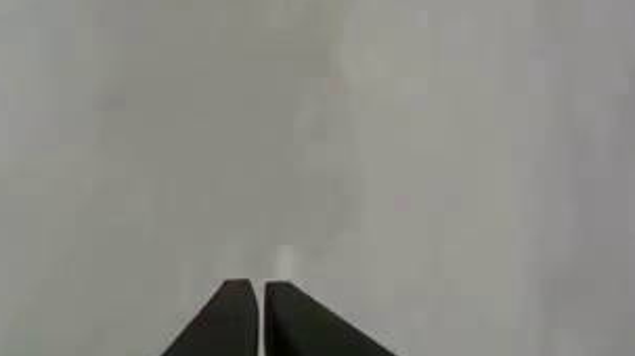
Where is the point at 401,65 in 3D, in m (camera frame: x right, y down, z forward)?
(0.021, -0.030, 0.188)

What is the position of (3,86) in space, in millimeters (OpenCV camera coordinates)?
(-100, -29, 204)

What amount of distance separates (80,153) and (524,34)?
12.4 cm

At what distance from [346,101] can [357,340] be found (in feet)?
0.35

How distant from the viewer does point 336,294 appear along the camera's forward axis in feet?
0.52

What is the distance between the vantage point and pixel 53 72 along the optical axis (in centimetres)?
20.4

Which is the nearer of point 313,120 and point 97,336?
point 97,336

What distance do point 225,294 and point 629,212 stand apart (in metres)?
0.10

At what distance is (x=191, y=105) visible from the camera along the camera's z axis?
190 mm

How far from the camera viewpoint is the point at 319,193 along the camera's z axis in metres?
0.17

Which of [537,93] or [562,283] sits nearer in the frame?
[562,283]

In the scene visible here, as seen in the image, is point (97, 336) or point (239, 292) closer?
point (239, 292)

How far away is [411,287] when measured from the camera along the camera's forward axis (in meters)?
0.16

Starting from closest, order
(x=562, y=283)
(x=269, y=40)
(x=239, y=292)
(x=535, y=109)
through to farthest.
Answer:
1. (x=239, y=292)
2. (x=562, y=283)
3. (x=535, y=109)
4. (x=269, y=40)

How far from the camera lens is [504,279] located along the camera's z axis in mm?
157

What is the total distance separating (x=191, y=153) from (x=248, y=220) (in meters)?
0.03

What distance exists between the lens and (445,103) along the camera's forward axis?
0.18 meters

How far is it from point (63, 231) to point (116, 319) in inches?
1.23

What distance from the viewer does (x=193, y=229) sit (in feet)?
0.56

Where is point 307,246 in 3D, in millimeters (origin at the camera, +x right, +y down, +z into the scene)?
(-3, 16, 166)

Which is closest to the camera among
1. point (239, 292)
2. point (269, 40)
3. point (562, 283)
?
point (239, 292)

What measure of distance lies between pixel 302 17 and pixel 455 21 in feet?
0.14

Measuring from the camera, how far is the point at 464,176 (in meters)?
0.17
